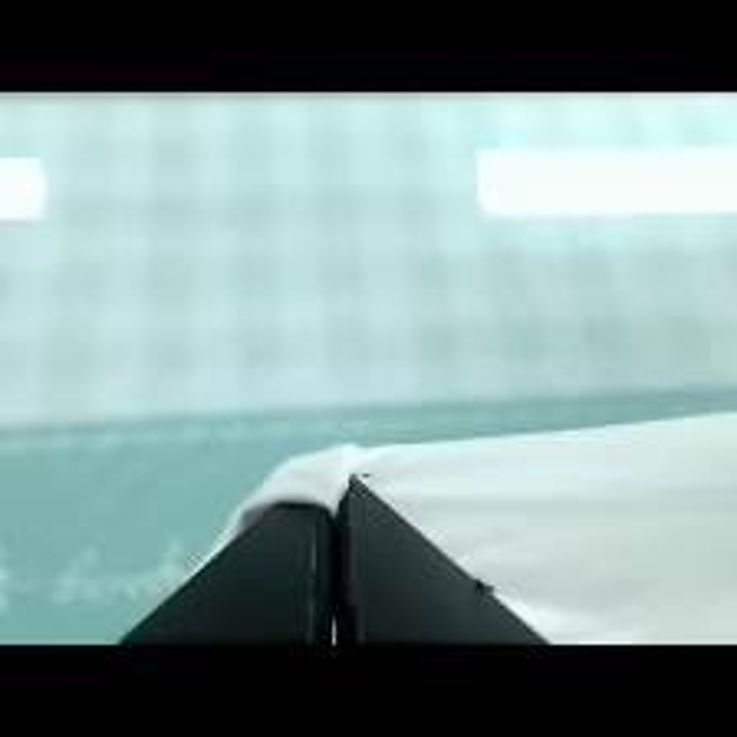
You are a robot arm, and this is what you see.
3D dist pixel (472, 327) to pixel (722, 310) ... 24 cm
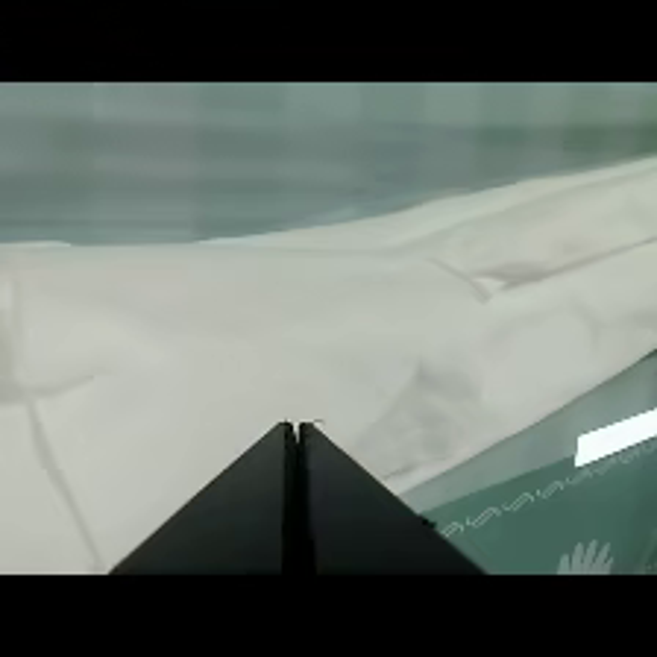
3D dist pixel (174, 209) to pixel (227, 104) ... 4 cm
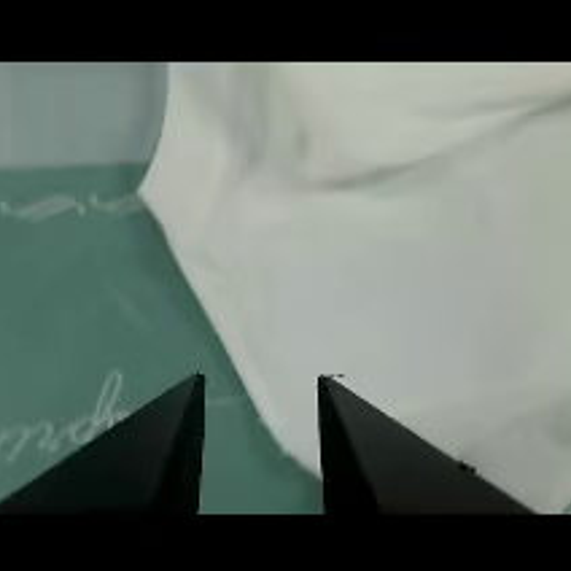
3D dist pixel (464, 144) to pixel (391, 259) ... 7 cm
